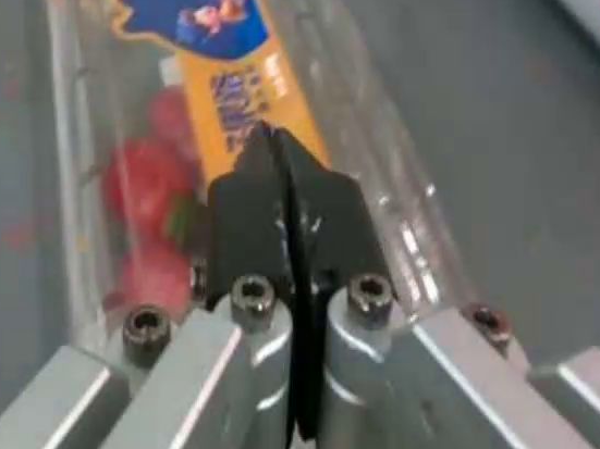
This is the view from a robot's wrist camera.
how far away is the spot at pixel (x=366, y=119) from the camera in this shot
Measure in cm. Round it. Roughly 23 cm from the viewpoint.
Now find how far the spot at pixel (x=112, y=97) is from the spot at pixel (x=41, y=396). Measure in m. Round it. Looks like 0.15 m.
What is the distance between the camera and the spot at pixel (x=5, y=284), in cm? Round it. About 16 cm.
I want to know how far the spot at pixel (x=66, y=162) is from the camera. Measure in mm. Roughly 189 mm from the viewpoint.
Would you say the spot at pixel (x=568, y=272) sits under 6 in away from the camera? no
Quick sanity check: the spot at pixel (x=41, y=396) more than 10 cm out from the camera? no
